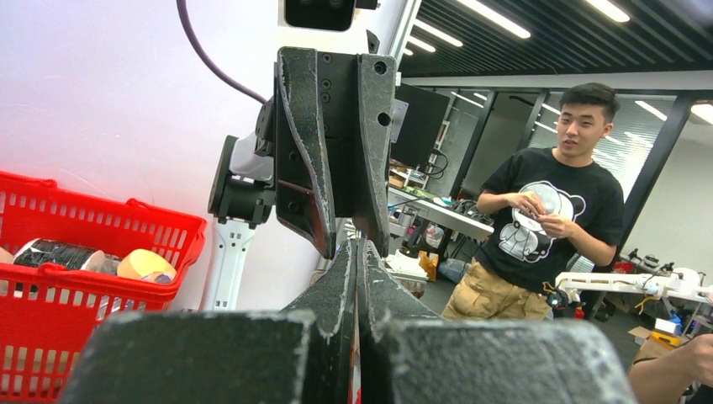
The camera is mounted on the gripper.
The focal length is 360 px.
Estimate the distance between the camera and the black T-shirt seen at (593,200). Roughly is fine. Reply in plain English.
Answer: Roughly 1.4 meters.
Tell me how far into the scene the surface at (459,104) sits, measured from the camera. Roughly is fine. Reply in plain English.
Answer: 5.6 meters.
How far away from the viewer does the surface at (683,78) sit? Roughly is fine. Reply in plain English.
Answer: The surface at (683,78) sits about 3.4 meters away.
I want the one farther from the camera, the surface at (540,89) or the surface at (597,368). Reply in plain English.
Answer: The surface at (540,89) is the farther one.
I want to know how far the surface at (225,54) is from the camera. Roughly is fine. Reply in plain English.
Answer: I'd say 0.7 meters.
Work out how far the surface at (619,209) is from the camera's viewpoint. Roughly is fine. Reply in plain English.
Answer: Its depth is about 1.4 meters.
